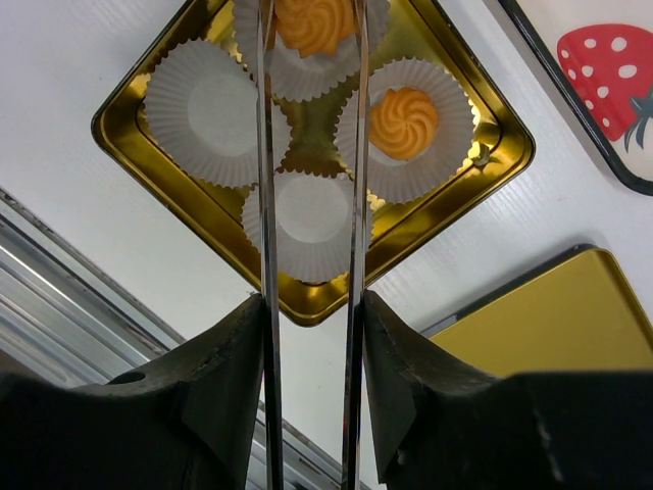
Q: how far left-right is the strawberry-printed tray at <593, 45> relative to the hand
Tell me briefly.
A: 15.4 centimetres right to line up with the strawberry-printed tray.
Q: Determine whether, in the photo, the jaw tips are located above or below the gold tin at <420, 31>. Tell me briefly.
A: The jaw tips appear below the gold tin at <420, 31> in the photo.
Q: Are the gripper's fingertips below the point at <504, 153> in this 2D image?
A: Yes.
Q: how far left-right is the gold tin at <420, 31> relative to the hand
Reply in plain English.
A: 5.8 centimetres right to line up with the gold tin at <420, 31>.
